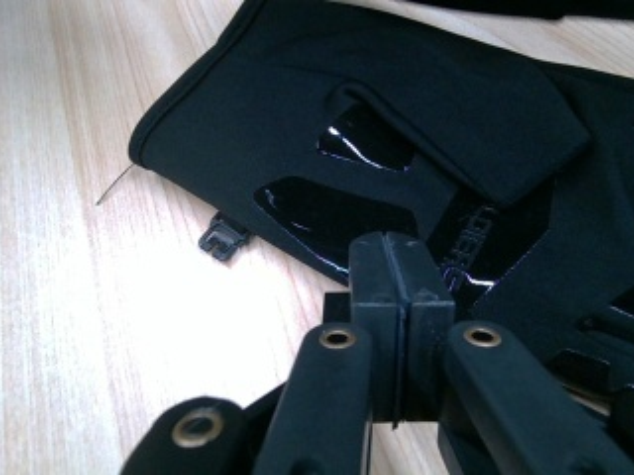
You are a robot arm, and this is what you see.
Of the point at [18, 185] and the point at [575, 347], nearest the camera position is the point at [575, 347].
The distance of the point at [109, 84] from the point at [397, 189] is about 127 mm.
From the look of it, the point at [397, 189] is 115 mm from the camera.
